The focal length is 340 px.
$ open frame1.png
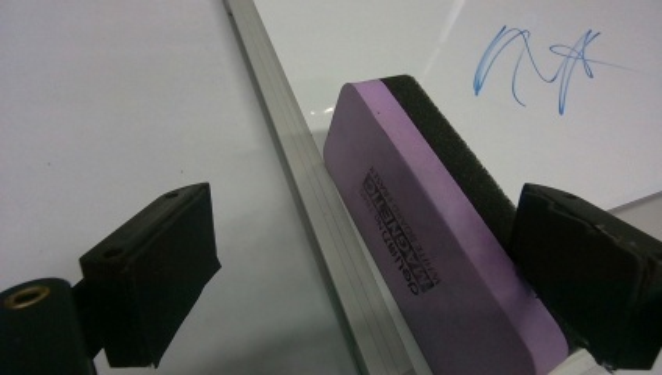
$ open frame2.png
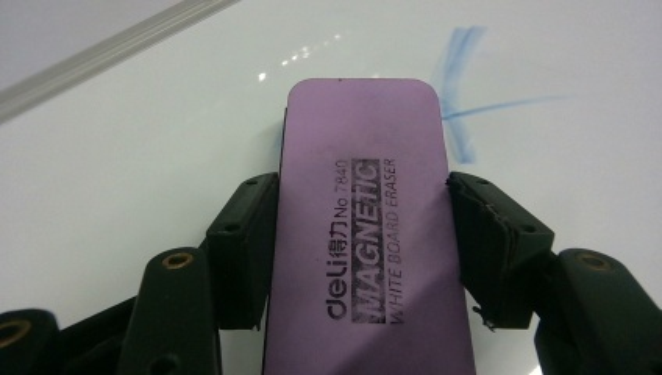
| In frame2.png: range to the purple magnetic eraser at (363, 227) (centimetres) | 8.5 |
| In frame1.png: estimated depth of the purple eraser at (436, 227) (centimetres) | 10.8 |
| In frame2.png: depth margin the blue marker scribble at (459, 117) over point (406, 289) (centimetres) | 6.4 |
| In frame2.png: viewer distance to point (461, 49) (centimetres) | 16.0 |
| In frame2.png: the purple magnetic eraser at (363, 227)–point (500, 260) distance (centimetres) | 3.2 |
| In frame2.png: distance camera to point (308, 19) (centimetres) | 17.2 |
